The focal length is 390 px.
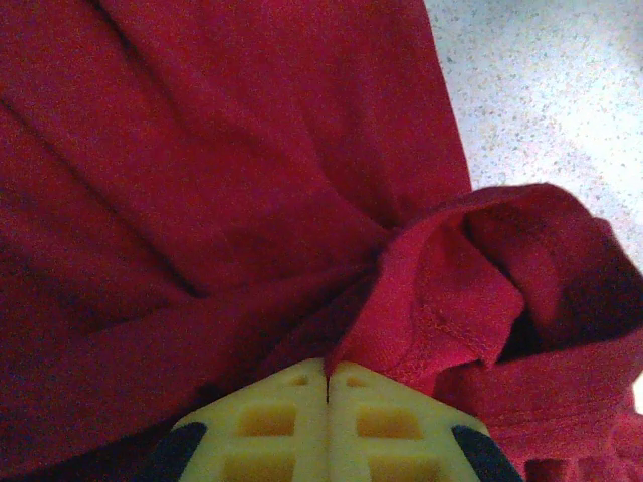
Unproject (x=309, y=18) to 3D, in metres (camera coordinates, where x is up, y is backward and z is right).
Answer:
(0.105, -0.183, -0.005)

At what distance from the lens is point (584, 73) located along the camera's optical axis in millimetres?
298

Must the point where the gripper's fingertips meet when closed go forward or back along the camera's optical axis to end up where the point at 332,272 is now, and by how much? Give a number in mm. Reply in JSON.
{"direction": "forward", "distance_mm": 31}

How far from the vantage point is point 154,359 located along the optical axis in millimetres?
102

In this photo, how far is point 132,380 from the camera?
0.099 m

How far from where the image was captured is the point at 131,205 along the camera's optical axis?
12.0cm

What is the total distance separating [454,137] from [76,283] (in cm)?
18.9

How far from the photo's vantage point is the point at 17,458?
0.092m

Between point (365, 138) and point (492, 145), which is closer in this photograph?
point (365, 138)

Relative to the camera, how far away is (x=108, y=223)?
0.120 m

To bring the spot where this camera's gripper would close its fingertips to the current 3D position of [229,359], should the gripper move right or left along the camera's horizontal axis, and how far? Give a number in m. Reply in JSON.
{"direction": "left", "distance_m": 0.026}

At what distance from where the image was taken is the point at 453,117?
21.7cm

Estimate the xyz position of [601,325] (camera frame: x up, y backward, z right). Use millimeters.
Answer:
(-26, -117, 85)

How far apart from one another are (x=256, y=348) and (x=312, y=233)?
0.147ft

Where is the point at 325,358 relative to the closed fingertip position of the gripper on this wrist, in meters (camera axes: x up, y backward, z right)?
(0.008, 0.008, 0.000)

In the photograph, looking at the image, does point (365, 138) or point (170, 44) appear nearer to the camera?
point (170, 44)

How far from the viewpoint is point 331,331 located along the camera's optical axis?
0.338 ft

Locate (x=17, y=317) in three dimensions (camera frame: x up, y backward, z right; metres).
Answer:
(-0.020, -0.102, -0.081)

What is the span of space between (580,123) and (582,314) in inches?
8.70

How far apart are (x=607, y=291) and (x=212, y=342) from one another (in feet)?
0.382

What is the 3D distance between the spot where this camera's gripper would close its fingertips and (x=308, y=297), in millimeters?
30

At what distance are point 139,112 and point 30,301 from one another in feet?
0.218

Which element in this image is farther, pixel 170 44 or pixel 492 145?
pixel 492 145

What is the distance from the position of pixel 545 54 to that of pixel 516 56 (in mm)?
33

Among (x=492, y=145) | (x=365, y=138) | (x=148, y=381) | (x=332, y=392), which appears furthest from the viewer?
(x=492, y=145)

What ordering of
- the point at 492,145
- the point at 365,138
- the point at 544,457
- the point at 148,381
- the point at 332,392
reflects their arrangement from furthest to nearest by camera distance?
the point at 492,145, the point at 365,138, the point at 544,457, the point at 148,381, the point at 332,392

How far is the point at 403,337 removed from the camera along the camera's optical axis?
9.9 centimetres
